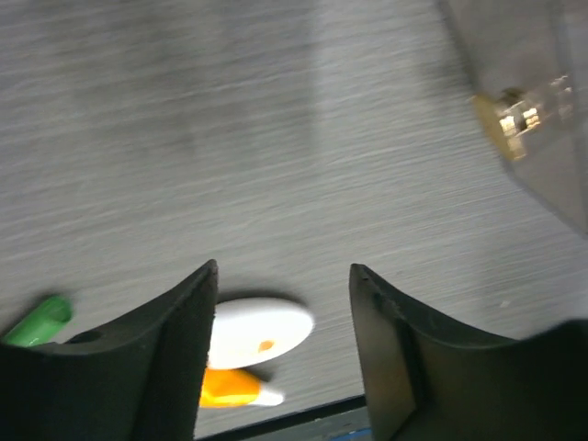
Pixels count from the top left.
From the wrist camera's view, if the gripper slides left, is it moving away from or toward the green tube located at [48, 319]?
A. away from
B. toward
B
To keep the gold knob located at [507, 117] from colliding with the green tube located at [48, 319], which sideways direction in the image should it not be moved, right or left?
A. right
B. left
B
